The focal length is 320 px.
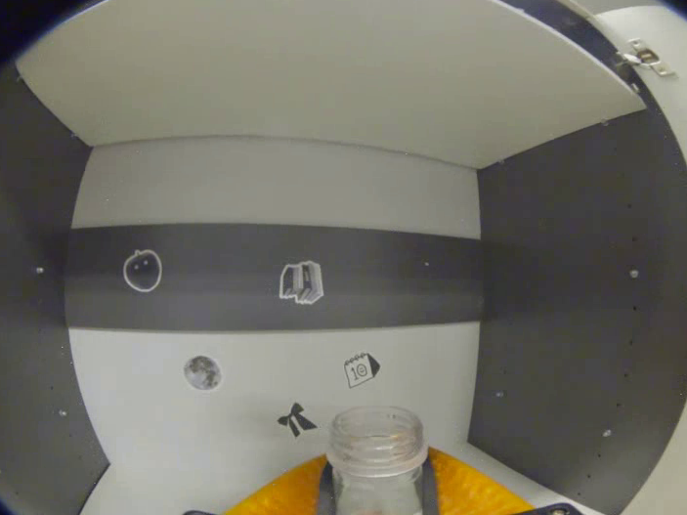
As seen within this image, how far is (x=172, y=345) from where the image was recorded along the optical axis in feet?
0.890

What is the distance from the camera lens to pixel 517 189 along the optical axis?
326 millimetres

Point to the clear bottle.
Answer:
(377, 513)

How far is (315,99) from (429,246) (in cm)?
22.5

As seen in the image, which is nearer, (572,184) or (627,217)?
(627,217)

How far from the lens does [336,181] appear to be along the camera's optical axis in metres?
0.339

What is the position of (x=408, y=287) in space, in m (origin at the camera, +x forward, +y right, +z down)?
(0.346, 0.074, 0.038)

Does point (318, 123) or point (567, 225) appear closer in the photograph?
point (567, 225)

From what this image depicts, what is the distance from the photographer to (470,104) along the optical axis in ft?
0.804

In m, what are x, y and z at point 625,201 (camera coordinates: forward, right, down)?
(0.185, 0.242, -0.067)

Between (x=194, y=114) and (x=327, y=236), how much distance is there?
20.8 cm

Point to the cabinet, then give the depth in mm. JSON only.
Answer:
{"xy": [288, 181], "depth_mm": 324}

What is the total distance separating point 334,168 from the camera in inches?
13.38

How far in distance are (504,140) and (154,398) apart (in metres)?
0.503

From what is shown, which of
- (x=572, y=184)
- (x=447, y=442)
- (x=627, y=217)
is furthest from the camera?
(x=447, y=442)

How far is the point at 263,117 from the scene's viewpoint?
0.284m

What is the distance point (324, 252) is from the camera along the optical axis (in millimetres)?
324

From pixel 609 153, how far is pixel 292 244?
0.335m

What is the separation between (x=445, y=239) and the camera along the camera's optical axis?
14.37 inches
